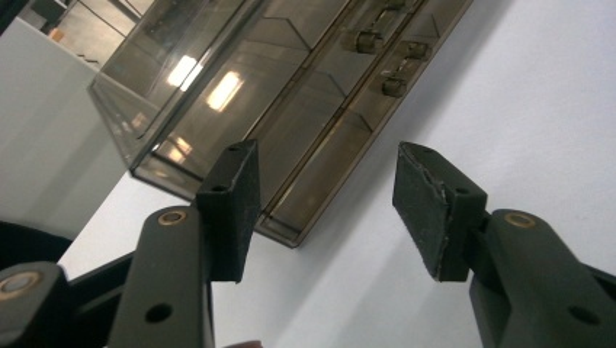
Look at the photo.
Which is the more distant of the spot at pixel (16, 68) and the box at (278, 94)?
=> spot at pixel (16, 68)
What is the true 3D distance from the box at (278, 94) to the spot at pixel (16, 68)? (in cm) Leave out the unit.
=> 161.6
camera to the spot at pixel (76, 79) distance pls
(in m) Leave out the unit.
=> 1.371
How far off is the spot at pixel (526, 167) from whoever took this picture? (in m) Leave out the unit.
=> 0.140
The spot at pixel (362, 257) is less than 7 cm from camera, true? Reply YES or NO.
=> NO
